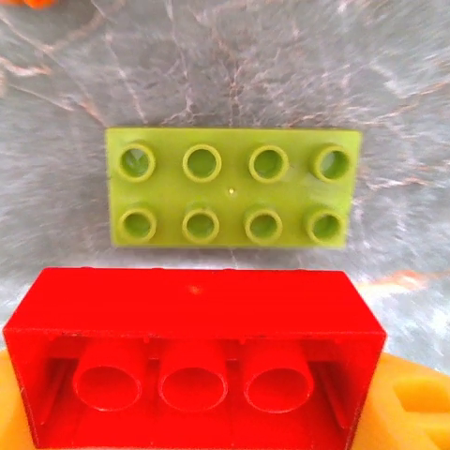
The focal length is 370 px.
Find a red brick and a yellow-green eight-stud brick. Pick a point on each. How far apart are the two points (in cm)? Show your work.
Red brick: pixel (195, 356), depth: about 6.8 cm
Yellow-green eight-stud brick: pixel (232, 200), depth: about 9.6 cm
Difference across the image: about 3.3 cm
Depth difference = 9.6 - 6.8 = 2.8 cm
Distance = sqrt(difference across the image^2 + depth difference^2) = sqrt(3.3^2 + 2.8^2) = 4.3 cm
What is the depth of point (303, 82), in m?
0.096
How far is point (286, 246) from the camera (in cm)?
10.0
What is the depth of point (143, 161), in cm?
9.5
